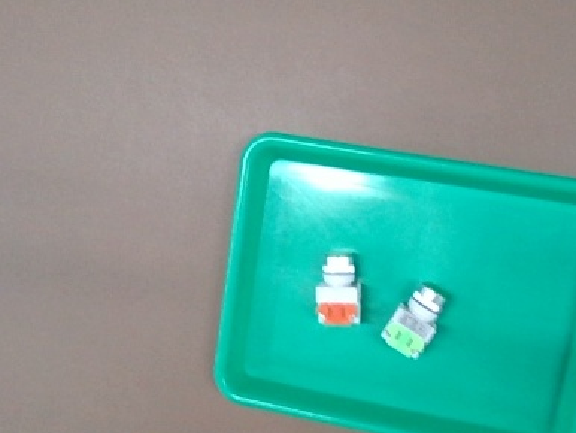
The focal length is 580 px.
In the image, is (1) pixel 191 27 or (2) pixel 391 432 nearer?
(2) pixel 391 432

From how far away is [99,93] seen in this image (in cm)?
58.3

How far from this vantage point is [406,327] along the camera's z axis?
19.28 inches

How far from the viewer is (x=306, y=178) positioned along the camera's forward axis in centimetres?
53.5

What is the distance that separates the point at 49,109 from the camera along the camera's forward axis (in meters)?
0.597

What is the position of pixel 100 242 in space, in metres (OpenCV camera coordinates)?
(-0.182, 0.027, 0.590)

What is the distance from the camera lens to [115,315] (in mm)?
591

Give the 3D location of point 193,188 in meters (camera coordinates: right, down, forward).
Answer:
(-0.088, -0.025, 0.564)

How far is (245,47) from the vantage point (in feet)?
1.788

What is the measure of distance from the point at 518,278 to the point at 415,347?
0.111 meters

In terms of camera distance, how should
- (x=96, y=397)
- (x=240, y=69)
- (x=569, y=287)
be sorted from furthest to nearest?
(x=96, y=397) > (x=240, y=69) > (x=569, y=287)

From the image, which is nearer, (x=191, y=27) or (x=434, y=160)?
(x=434, y=160)

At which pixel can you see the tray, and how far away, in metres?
(555, 384), 0.485 metres

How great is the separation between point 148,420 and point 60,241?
0.200m

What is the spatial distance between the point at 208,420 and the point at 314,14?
39.7cm

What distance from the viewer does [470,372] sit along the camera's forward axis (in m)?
0.505

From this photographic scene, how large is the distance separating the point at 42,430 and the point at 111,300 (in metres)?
0.166

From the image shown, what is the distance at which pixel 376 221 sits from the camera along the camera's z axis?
0.522 m
